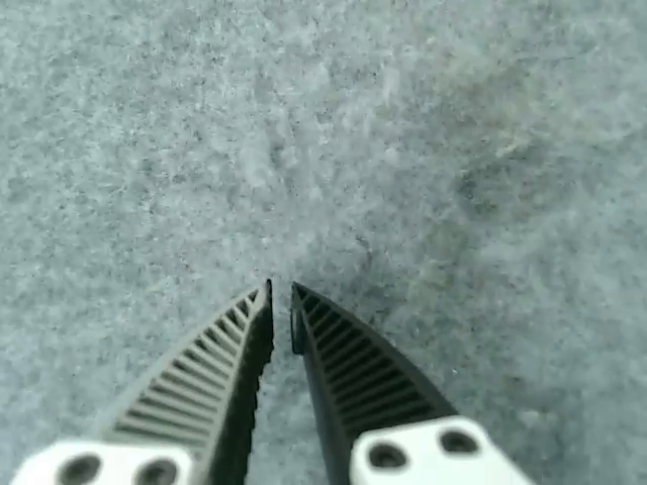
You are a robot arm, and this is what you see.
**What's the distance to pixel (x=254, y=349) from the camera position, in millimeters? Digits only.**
108

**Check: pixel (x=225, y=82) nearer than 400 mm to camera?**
Yes.

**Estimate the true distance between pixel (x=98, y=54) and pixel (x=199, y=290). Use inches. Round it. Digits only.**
4

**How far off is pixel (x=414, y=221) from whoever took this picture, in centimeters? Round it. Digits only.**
15

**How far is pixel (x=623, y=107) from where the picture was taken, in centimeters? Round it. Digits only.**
16

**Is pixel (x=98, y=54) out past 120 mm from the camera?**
Yes.

